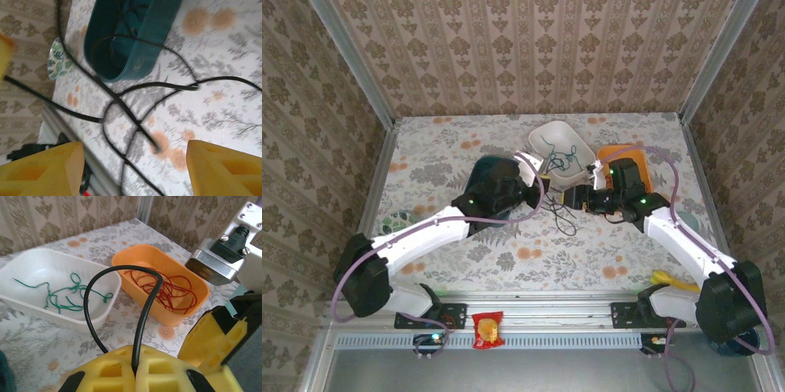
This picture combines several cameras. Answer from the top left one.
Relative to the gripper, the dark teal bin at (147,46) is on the right.
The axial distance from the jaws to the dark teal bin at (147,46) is 0.209 m.
